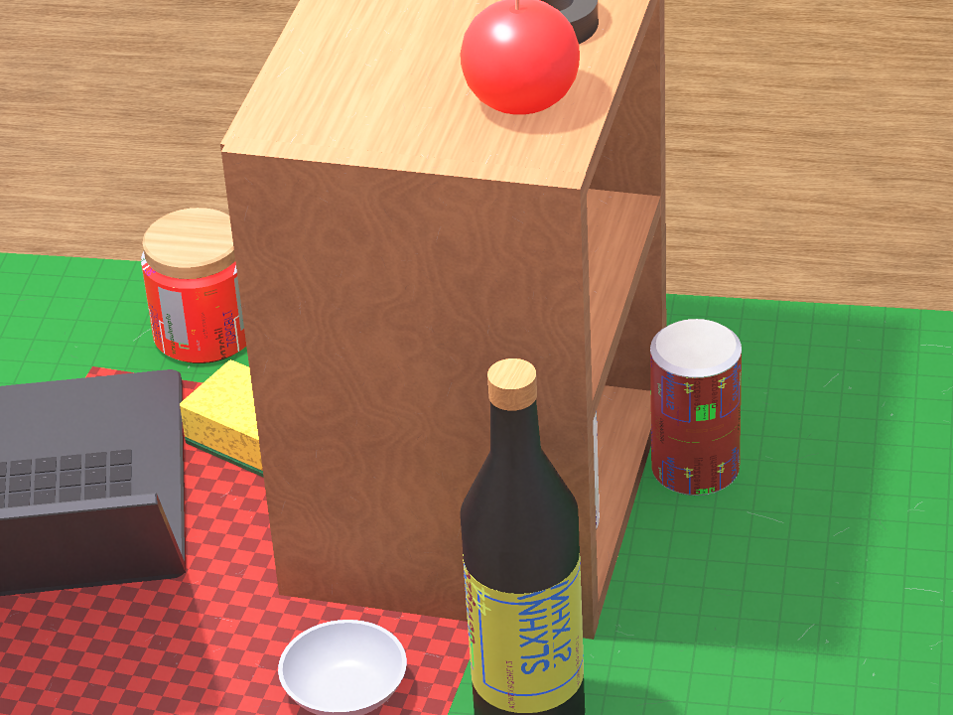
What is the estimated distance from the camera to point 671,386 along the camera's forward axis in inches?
77.43

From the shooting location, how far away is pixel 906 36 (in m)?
4.221

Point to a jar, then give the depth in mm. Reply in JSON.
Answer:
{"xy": [193, 286], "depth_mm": 2126}

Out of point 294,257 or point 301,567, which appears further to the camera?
point 301,567

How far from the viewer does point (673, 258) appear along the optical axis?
380.9cm

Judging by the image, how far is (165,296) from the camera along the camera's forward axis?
7.014 feet

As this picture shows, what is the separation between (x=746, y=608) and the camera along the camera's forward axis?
193.6cm

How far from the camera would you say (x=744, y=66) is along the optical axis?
4.178m

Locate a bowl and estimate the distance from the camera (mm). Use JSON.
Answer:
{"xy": [342, 667], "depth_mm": 1904}

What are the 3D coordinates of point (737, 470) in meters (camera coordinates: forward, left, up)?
(2.035, -0.194, -0.084)

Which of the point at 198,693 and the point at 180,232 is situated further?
the point at 180,232

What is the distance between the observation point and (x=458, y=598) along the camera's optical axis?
192.6 cm

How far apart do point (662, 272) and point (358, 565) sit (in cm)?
32.1

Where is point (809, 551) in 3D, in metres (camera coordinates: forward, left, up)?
(1.978, -0.242, -0.141)

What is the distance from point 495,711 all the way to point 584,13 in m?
0.467

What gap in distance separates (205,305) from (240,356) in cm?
6.7

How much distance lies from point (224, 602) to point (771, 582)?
0.394 metres

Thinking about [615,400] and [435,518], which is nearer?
[435,518]

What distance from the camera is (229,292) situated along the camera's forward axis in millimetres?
2142
